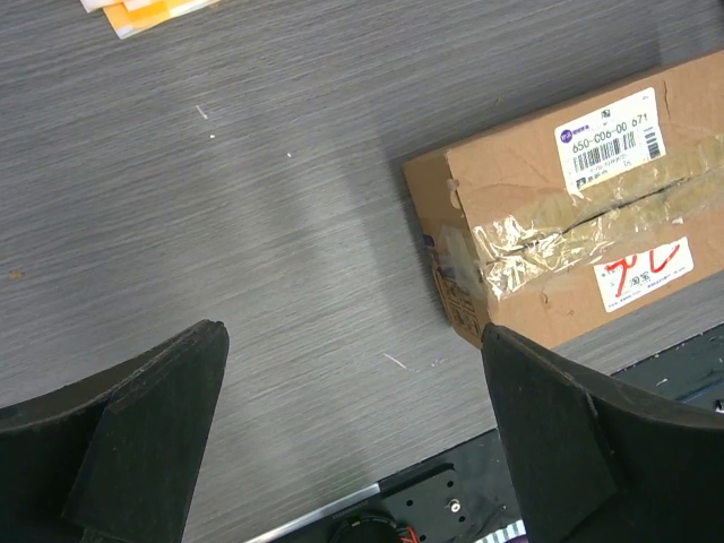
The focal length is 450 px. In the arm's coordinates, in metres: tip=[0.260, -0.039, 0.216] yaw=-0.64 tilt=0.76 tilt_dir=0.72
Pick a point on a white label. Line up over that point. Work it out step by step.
White label: at (617, 138)
Going straight down, the gripper lands at: (305, 262)
Gap right in the picture ≈ 0.192 m
Gap up in the picture ≈ 0.086 m
Picture right, in the arm's axes = (cos(yaw), sin(yaw)) = (cos(-0.64), sin(-0.64)) = (0.802, -0.597)
Picture up, in the arm's axes = (-sin(yaw), cos(yaw)) = (0.597, 0.802)
Move = gap right · picture right + gap up · picture up = 0.192 · (0.802, -0.597) + 0.086 · (0.597, 0.802) = (0.205, -0.046) m
New position = tip + move = (0.260, -0.039) + (0.205, -0.046) = (0.465, -0.085) m
Length of the move = √(0.205² + (-0.046)²) = 0.210 m
Lined up already (within 0.02 m)? 0.210 ≥ 0.02, so no
